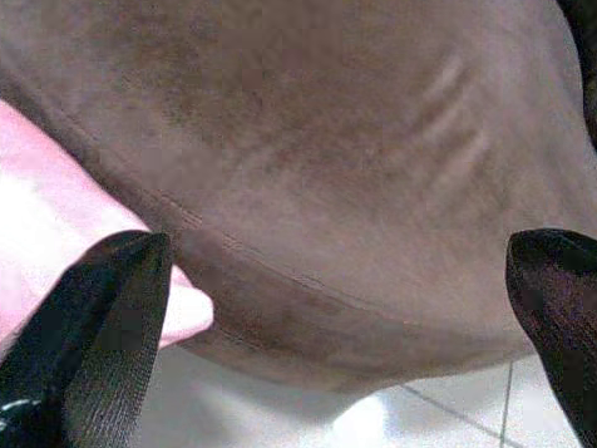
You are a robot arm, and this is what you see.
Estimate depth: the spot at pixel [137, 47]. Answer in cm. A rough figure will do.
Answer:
about 26 centimeters
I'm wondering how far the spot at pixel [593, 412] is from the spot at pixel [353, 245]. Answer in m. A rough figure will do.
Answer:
about 0.20 meters
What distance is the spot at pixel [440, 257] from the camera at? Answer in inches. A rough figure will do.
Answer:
about 11 inches
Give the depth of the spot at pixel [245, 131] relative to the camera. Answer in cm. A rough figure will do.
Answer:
about 26 centimeters
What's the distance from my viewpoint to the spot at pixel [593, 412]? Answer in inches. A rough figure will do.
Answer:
about 3 inches
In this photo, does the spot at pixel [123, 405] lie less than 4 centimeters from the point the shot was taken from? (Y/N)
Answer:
N
